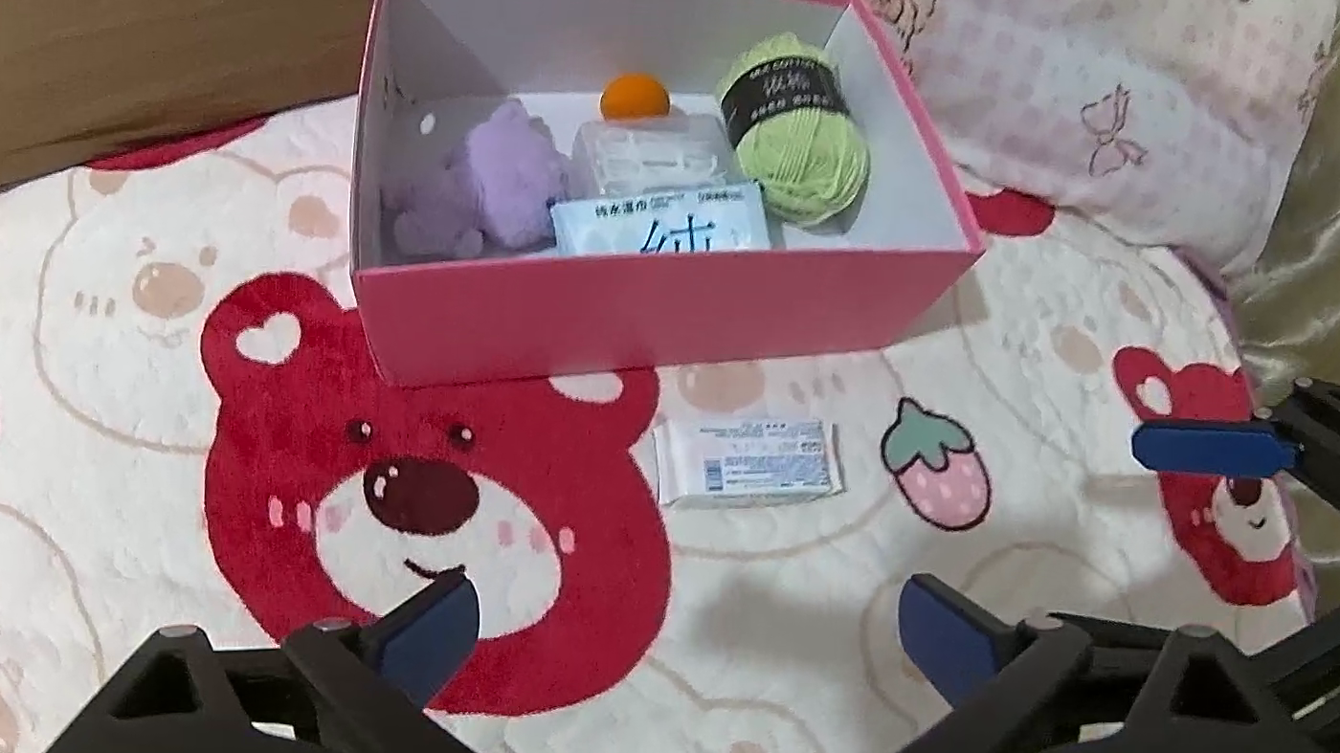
If the purple plush is dragged toward the small white packet located at 751,461, which side of the purple plush trails, left or right?
Answer:
left
A caption banner slides in from one edge of the photo. From which edge, top or bottom, must it come to cover the blue-printed wipes pack before the orange ball?
Answer:
bottom
If the purple plush is to end up where the small white packet located at 751,461 is now, must it go right or left in the camera view?
Answer:
right
